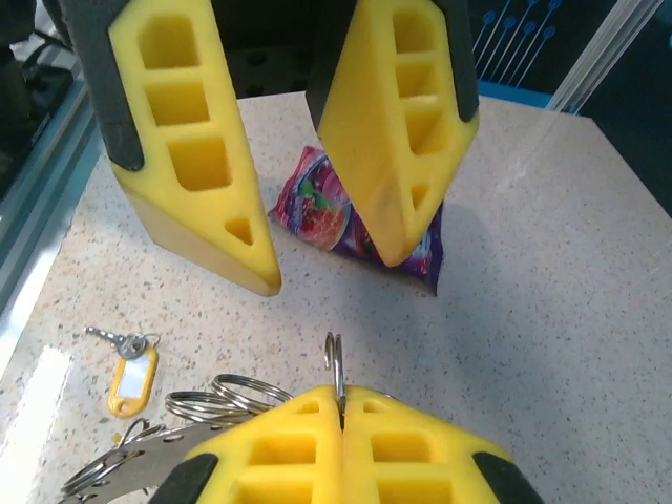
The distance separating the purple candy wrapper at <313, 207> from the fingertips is 283 millimeters.
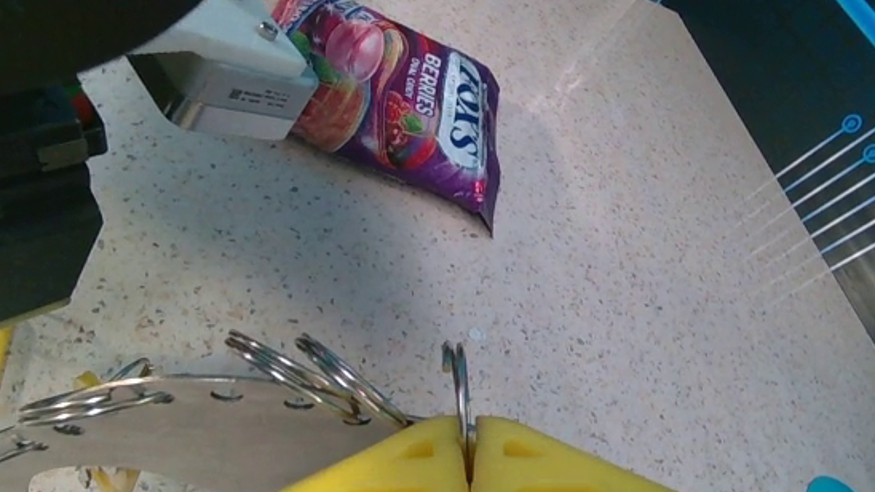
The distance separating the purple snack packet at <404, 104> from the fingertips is 276 millimeters.
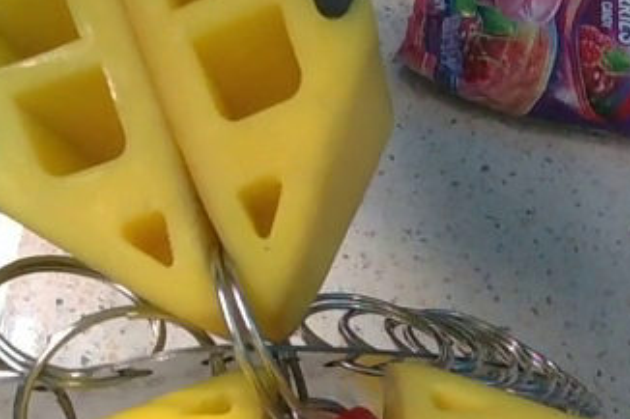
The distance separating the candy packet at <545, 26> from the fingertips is 277 millimeters.
